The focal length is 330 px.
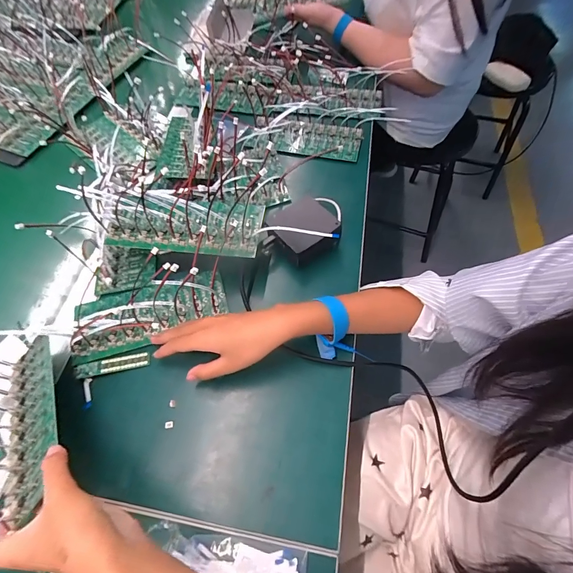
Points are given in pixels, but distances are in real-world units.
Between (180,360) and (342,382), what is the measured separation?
0.643ft

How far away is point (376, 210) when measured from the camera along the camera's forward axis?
5.015ft

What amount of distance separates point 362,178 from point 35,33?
745 mm

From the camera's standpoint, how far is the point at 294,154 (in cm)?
56.6

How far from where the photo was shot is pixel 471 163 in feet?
4.114

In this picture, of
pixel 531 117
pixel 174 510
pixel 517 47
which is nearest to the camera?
pixel 174 510

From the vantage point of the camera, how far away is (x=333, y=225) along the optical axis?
0.439 metres

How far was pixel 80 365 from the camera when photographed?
0.398 m

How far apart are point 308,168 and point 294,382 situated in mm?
338

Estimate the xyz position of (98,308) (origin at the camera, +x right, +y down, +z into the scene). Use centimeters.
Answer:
(-24.9, 2.9, 43.9)

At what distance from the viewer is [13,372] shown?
1.276 ft

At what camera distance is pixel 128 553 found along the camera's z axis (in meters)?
0.233

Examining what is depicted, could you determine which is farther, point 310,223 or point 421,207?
point 421,207

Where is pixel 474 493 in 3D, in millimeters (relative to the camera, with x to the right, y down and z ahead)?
(207, 228, 365)

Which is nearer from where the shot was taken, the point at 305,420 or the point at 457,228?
the point at 305,420

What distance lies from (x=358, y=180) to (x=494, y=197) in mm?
1236

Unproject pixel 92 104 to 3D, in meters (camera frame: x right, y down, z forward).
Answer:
(-0.373, -0.350, 0.638)

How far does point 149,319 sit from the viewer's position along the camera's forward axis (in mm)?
412

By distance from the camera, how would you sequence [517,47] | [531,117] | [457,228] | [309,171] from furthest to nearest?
[457,228]
[531,117]
[517,47]
[309,171]

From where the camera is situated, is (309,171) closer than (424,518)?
No

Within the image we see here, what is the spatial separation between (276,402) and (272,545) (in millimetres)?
129

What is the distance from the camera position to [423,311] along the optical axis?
14.61 inches

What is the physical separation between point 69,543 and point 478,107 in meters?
1.621
